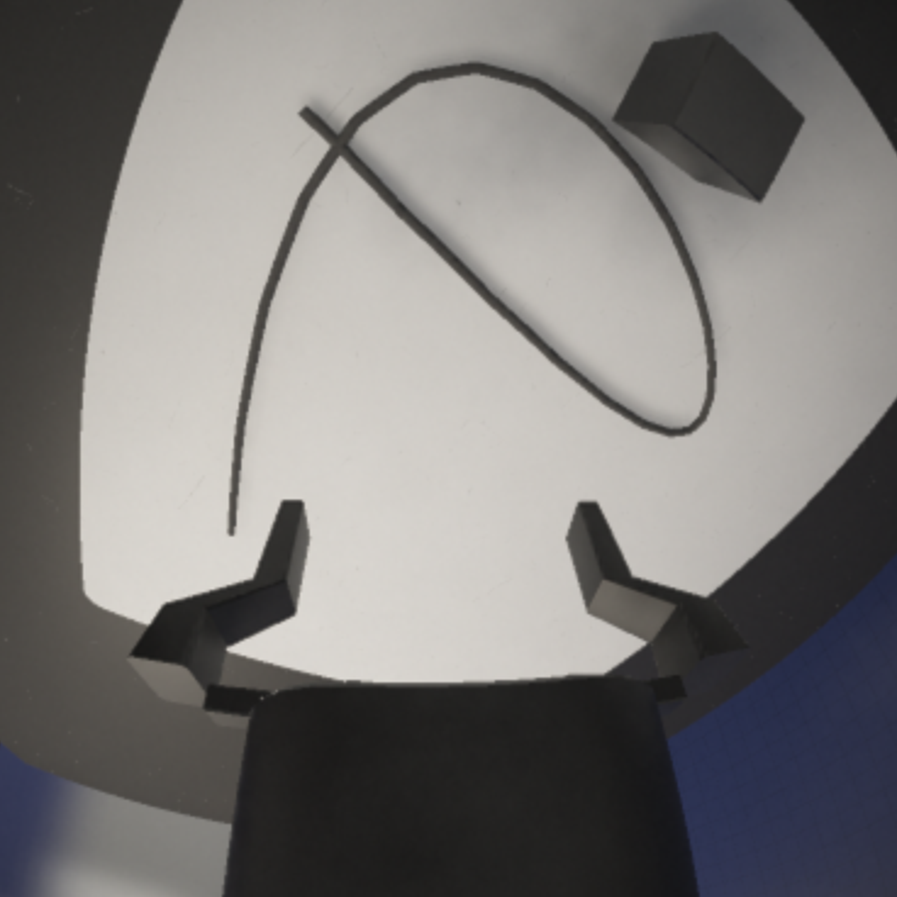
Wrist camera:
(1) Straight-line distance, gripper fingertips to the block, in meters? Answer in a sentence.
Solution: The gap between the jaw tips and the block is about 0.130 m.
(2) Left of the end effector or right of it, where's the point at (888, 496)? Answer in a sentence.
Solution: The point at (888, 496) lies to the gripper's right.
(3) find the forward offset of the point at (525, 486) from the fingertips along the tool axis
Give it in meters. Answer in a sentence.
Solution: To be level with the point at (525, 486), the gripper must still advance 0.074 m.
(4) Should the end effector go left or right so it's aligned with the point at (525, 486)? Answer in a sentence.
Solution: In the photo, the point at (525, 486) is found to the right of the gripper.
